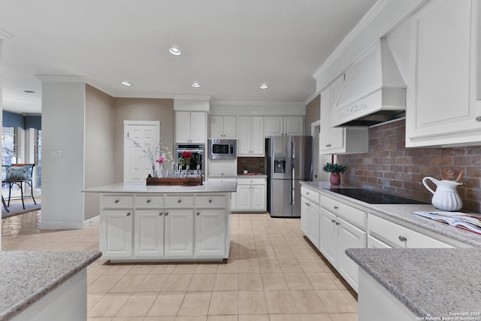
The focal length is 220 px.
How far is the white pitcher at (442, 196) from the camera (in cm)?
147.6
